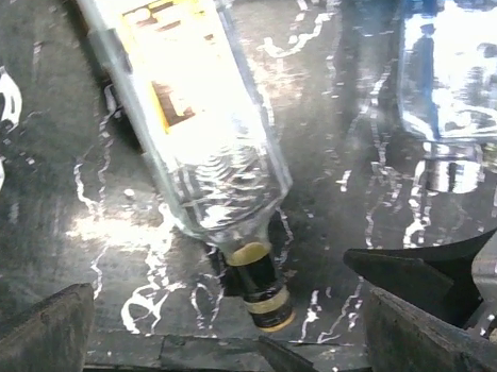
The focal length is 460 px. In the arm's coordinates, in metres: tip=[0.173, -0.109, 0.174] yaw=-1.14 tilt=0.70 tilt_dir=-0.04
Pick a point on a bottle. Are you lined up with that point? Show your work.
Bottle: at (161, 31)
Where the gripper would land if lowered vertically: (140, 209)
Offset right in the image ≈ 0.003 m
Offset up in the image ≈ 0.095 m
Image right, in the arm's axes = (cos(yaw), sin(yaw)) = (cos(-1.14), sin(-1.14)) = (0.418, -0.909)
Image up, in the arm's axes = (-sin(yaw), cos(yaw)) = (0.909, 0.418)
Move = offset right × image right + offset up × image up = 0.003 × (0.418, -0.909) + 0.095 × (0.909, 0.418) = (0.088, 0.037) m
New position = tip + move = (0.173, -0.109) + (0.088, 0.037) = (0.261, -0.072) m
Distance to move = √(0.088² + 0.037²) = 0.095 m
Lined up (within 0.02 m)? 0.095 ≥ 0.02, so no
